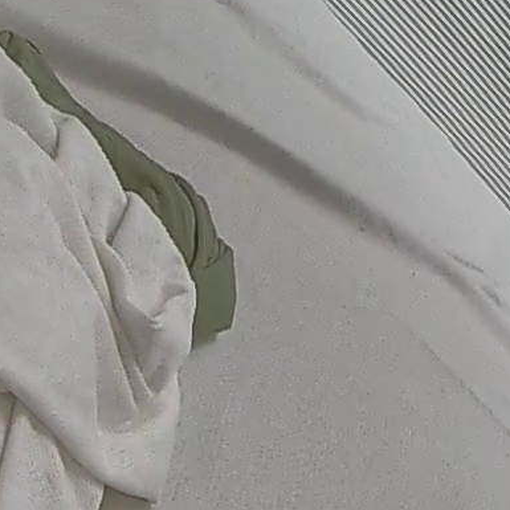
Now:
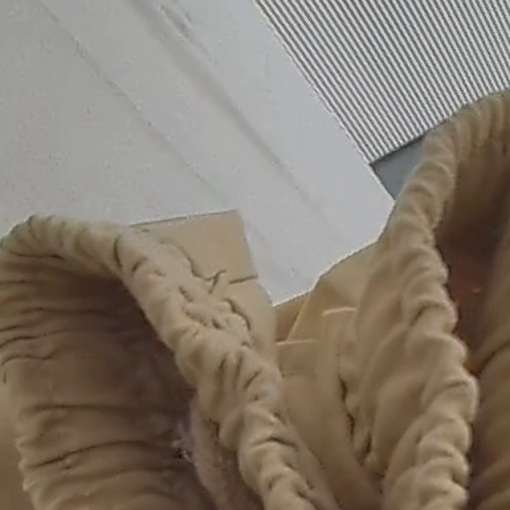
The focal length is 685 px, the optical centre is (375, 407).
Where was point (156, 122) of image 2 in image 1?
[507, 420]
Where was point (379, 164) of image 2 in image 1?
out of view
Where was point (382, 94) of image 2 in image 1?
out of view
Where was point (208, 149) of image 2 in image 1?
out of view
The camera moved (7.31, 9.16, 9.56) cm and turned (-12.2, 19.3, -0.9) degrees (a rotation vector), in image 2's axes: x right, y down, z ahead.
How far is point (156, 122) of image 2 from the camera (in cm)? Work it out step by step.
Match in image 1: (507, 420)
Lens distortion: too large to triangulate
Estimated depth ≈ 44.0 cm
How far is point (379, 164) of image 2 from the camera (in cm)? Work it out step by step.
Match in image 1: out of view, so can't triangulate
Estimated depth ≈ 138.7 cm
